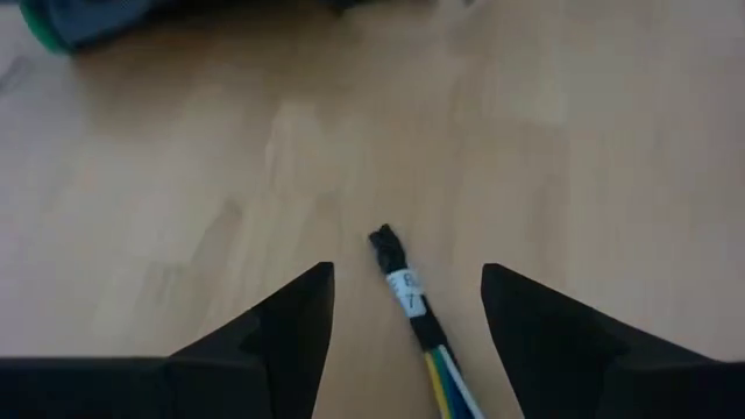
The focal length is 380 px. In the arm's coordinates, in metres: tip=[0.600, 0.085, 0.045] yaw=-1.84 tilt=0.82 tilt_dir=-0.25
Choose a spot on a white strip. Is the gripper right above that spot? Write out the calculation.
White strip: pixel (467, 395)
Where the gripper would land: (405, 300)
Offset right in the image ≈ 0.019 m
Offset up in the image ≈ -0.030 m
Image right, in the arm's axes = (cos(yaw), sin(yaw)) = (cos(-1.84), sin(-1.84)) = (-0.266, -0.964)
Image up, in the arm's axes = (-sin(yaw), cos(yaw)) = (0.964, -0.266)
Move = offset right × image right + offset up × image up = 0.019 × (-0.266, -0.964) + (-0.030) × (0.964, -0.266) = (-0.034, -0.010) m
New position = tip + move = (0.600, 0.085) + (-0.034, -0.010) = (0.566, 0.075) m
Length of the move = √((-0.034)² + (-0.010)²) = 0.035 m
Lined up (within 0.02 m)? 0.035 ≥ 0.02, so no
